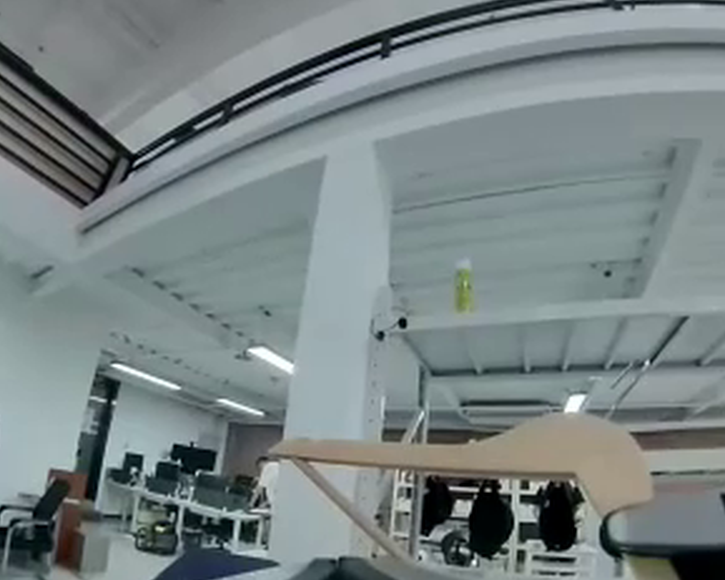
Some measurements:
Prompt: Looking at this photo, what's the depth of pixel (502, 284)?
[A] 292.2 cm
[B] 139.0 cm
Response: [A] 292.2 cm

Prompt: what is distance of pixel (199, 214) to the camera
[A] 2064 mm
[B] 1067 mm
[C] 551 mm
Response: [A] 2064 mm

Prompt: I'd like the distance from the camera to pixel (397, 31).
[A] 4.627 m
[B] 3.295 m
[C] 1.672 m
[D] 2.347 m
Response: [D] 2.347 m

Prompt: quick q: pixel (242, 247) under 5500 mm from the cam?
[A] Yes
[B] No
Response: [A] Yes

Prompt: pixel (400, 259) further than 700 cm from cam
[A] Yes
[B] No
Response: [B] No

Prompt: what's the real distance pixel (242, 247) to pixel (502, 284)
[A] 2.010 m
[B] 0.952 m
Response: [A] 2.010 m

